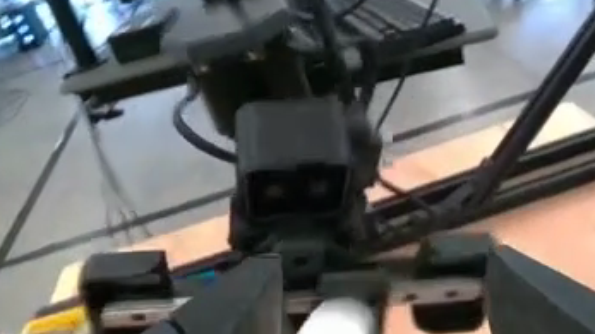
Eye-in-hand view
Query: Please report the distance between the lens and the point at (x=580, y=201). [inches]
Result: approx. 23.1 in
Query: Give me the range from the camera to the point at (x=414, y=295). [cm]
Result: approx. 24.4 cm
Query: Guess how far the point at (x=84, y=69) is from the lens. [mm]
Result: approx. 1061 mm
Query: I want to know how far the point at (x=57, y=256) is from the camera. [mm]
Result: approx. 2424 mm
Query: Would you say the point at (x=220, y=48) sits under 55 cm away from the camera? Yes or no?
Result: yes
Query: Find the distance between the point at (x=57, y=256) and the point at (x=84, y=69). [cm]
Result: approx. 160.2 cm
